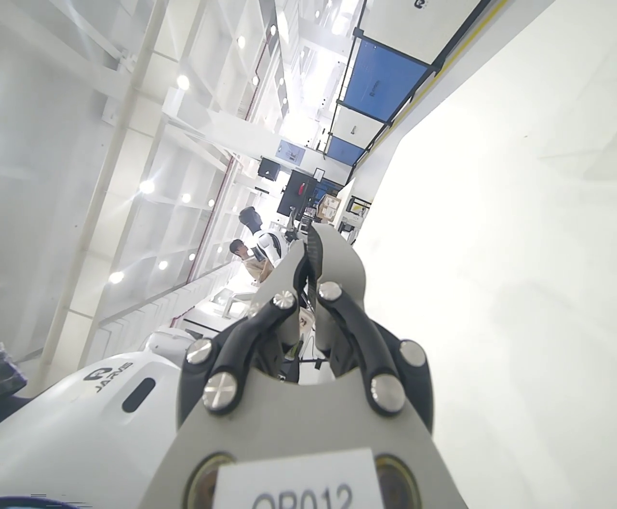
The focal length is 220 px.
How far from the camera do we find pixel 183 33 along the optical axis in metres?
2.773

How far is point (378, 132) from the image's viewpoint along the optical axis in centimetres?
397.4

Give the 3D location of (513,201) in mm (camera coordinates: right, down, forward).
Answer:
(217, -42, 246)

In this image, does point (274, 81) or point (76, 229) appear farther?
point (274, 81)

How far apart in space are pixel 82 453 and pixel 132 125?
379.8 cm

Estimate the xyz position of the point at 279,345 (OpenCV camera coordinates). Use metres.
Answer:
(-0.017, 0.042, 0.083)

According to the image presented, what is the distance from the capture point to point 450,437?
0.202 m

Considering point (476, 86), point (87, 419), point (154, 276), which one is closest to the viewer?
point (87, 419)

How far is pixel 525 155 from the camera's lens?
0.253 m

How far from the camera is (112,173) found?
2814 mm

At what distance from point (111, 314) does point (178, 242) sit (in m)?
1.564

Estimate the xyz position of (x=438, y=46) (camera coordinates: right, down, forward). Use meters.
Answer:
(1.234, -2.053, 2.298)

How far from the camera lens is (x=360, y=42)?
256.7 cm

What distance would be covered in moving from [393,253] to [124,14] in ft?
13.521

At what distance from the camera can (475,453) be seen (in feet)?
0.577

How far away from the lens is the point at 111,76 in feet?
8.332

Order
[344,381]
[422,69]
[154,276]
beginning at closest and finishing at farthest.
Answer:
1. [344,381]
2. [422,69]
3. [154,276]

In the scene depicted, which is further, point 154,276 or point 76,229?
point 154,276

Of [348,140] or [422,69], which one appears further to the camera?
[348,140]

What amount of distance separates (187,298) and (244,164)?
3.360m

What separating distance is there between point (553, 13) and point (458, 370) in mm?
482

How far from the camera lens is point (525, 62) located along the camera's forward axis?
1.006 feet

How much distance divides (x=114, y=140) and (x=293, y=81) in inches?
154.03
